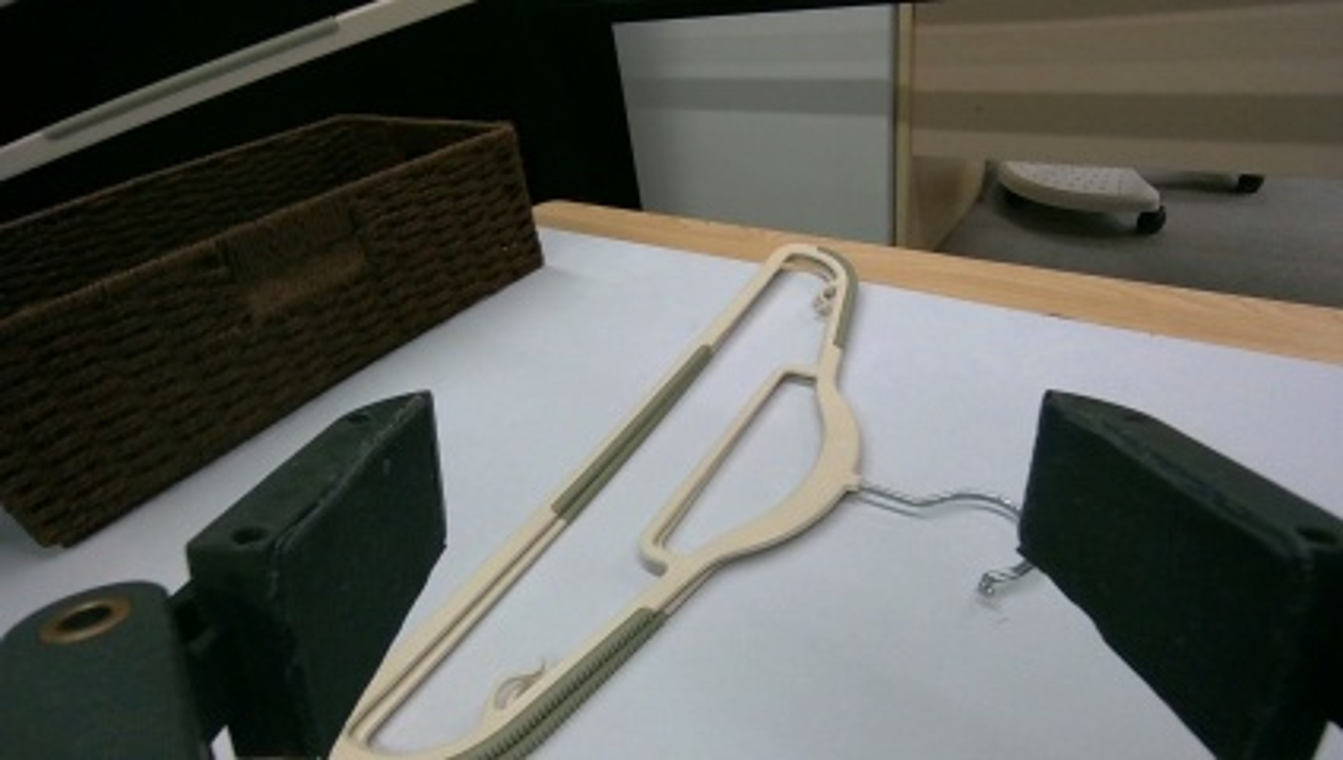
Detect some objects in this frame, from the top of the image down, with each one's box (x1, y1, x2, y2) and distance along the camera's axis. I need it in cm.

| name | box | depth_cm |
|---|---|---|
| brown wicker basket | [0, 117, 542, 545] | 37.6 |
| office chair | [998, 162, 1264, 234] | 166.7 |
| beige clothes hanger | [333, 244, 947, 760] | 24.9 |

